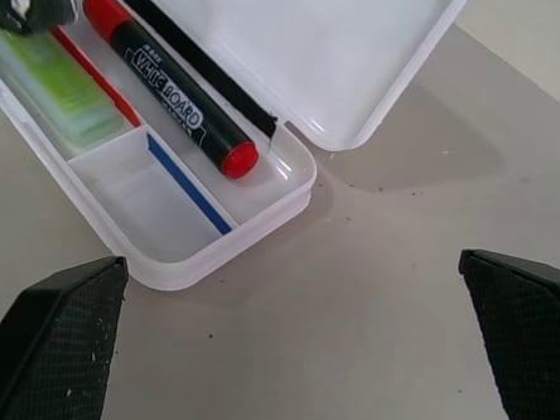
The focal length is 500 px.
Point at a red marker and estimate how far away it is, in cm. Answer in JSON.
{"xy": [201, 116], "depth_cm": 20.7}
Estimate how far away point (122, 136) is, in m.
0.20
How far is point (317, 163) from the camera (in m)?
0.23
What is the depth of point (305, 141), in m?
0.23
